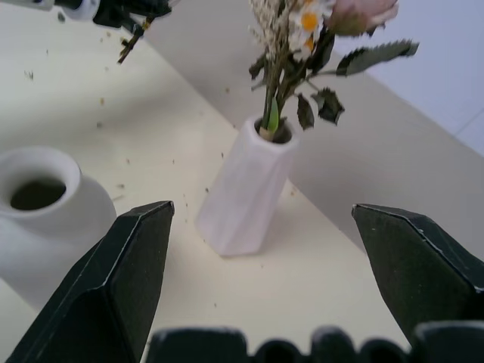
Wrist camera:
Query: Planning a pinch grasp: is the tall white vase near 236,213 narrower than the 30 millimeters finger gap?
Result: No
